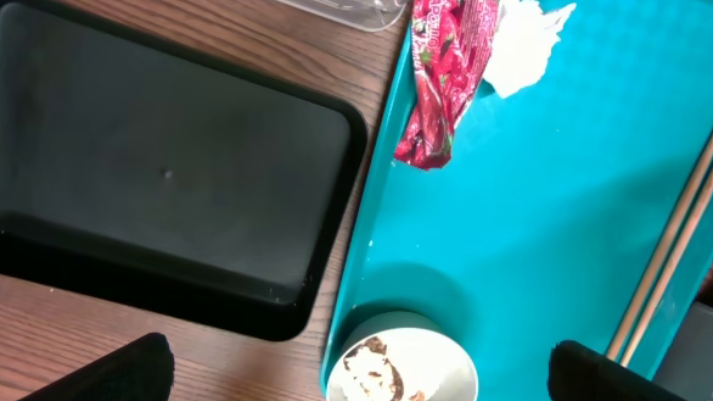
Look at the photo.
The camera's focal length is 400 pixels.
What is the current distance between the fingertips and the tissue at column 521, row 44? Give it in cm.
From the fingertips, the distance to the tissue at column 521, row 44 comes to 24.0 cm.
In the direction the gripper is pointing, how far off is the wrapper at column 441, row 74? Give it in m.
The gripper's remaining advance to be level with the wrapper at column 441, row 74 is 0.208 m.
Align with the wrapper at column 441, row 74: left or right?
The wrapper at column 441, row 74 is positioned to the gripper's right.
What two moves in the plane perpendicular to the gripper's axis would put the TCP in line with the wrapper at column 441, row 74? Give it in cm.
The alignment correction needed for the wrapper at column 441, row 74 in the end effector's frame is 5.3 cm to the right and 4.0 cm up.
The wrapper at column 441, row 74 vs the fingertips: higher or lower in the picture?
The wrapper at column 441, row 74 is higher in the picture.
